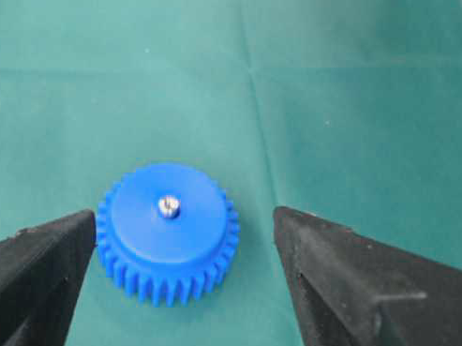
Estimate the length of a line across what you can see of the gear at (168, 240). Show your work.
Physical size ~ 9.2 cm
Endpoints: (168, 163), (168, 305)
Apparent size = 305 - 163 = 142 px
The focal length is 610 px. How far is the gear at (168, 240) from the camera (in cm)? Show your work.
Depth = focal length * physical size / apparent size = 610 * 9.2 / 142 = 39.5 cm
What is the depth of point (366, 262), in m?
0.103
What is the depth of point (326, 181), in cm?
45.1
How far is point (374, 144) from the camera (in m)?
0.474
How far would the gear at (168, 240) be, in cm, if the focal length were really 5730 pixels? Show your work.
Depth = focal length * physical size / apparent size = 5730 * 9.2 / 142 = 371.2 cm
